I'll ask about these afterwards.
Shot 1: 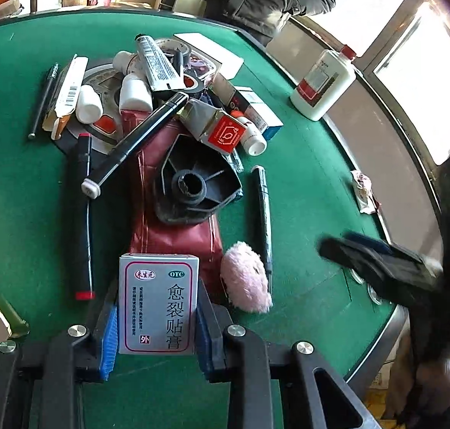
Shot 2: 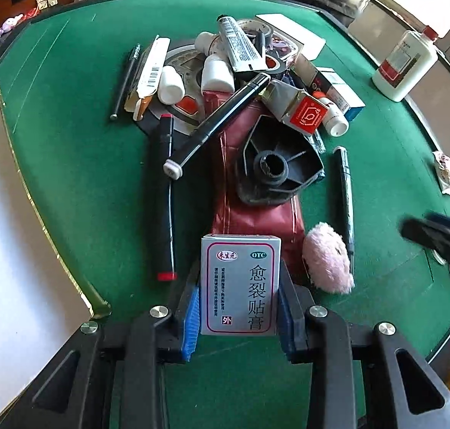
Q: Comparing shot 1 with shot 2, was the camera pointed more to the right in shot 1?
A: yes
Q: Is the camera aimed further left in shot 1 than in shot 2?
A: no
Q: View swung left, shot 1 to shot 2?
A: yes
